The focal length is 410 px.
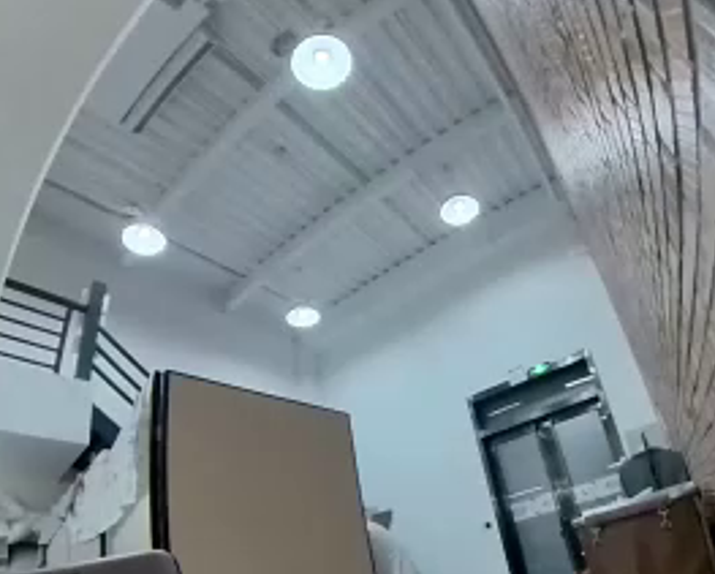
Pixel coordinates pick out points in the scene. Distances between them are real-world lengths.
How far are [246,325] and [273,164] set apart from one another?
2712mm

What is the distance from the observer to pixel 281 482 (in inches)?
59.17

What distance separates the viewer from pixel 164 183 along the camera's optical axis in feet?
17.383

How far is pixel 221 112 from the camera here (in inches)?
188.35

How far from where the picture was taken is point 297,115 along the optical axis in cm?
499.2

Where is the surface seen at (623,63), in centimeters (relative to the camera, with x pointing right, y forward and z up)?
(33.8, 49.9, 34.0)

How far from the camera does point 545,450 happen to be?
449.0 cm

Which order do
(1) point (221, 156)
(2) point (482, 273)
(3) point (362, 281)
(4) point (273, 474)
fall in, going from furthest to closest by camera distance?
(3) point (362, 281) → (2) point (482, 273) → (1) point (221, 156) → (4) point (273, 474)

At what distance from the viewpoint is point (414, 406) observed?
19.458ft

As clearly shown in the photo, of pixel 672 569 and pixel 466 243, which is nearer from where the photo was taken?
pixel 672 569

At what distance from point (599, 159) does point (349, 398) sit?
6.192m

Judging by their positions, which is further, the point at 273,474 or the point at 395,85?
the point at 395,85

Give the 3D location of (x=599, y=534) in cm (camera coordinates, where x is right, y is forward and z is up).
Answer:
(70.9, 92.6, -72.3)

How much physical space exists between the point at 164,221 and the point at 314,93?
254.1cm

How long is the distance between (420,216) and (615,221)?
5115 millimetres

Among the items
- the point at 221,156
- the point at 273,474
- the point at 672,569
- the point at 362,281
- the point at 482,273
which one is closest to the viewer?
the point at 672,569

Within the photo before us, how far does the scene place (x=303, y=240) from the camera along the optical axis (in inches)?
246.42

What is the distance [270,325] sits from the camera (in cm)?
741.6

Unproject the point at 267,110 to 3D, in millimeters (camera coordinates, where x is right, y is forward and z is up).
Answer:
(-996, 4683, 1901)

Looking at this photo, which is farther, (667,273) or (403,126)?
(403,126)

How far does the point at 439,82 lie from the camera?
4827 millimetres

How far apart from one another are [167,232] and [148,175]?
965 mm

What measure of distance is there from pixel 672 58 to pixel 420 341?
241.41 inches
